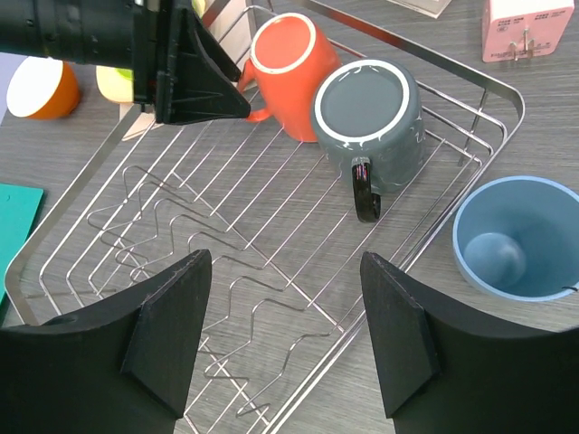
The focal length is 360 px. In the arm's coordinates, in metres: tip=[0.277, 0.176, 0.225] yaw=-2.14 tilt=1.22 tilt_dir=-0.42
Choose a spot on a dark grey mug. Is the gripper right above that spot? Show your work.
Dark grey mug: at (366, 108)
Spot straight below the gripper: (370, 299)
Offset right in the image: about 0.025 m
Offset up in the image: about 0.129 m
Image right, in the arm's axes = (cos(yaw), sin(yaw)) = (cos(-2.14), sin(-2.14)) = (-0.539, -0.842)
Image up, in the arm's axes = (-sin(yaw), cos(yaw)) = (0.842, -0.539)
Move = offset right * image right + offset up * image up = 0.025 * (-0.539, -0.842) + 0.129 * (0.842, -0.539) = (0.095, -0.091) m
New position = tip + move = (0.277, 0.176) + (0.095, -0.091) = (0.372, 0.085) m
Distance to move = sqrt(0.095^2 + (-0.091)^2) = 0.132 m
Lined up (within 0.02 m)? 0.132 >= 0.02, so no
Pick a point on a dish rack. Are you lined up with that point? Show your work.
Dish rack: at (232, 189)
Spot straight below the gripper: (370, 299)
Offset right in the image: about -0.153 m
Offset up in the image: about 0.131 m
Image right, in the arm's axes = (cos(yaw), sin(yaw)) = (cos(-2.14), sin(-2.14)) = (-0.539, -0.842)
Image up, in the arm's axes = (-sin(yaw), cos(yaw)) = (0.842, -0.539)
Move = offset right * image right + offset up * image up = -0.153 * (-0.539, -0.842) + 0.131 * (0.842, -0.539) = (0.193, 0.058) m
New position = tip + move = (0.277, 0.176) + (0.193, 0.058) = (0.470, 0.234) m
Distance to move = sqrt(0.193^2 + 0.058^2) = 0.202 m
Lined up (within 0.02 m)? 0.202 >= 0.02, so no
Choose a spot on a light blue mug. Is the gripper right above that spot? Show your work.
Light blue mug: at (516, 231)
Spot straight below the gripper: (370, 299)
Offset right in the image: about 0.126 m
Offset up in the image: about 0.051 m
Image right, in the arm's axes = (cos(yaw), sin(yaw)) = (cos(-2.14), sin(-2.14)) = (-0.539, -0.842)
Image up, in the arm's axes = (-sin(yaw), cos(yaw)) = (0.842, -0.539)
Move = offset right * image right + offset up * image up = 0.126 * (-0.539, -0.842) + 0.051 * (0.842, -0.539) = (-0.025, -0.134) m
New position = tip + move = (0.277, 0.176) + (-0.025, -0.134) = (0.252, 0.042) m
Distance to move = sqrt((-0.025)^2 + (-0.134)^2) = 0.136 m
Lined up (within 0.02 m)? 0.136 >= 0.02, so no
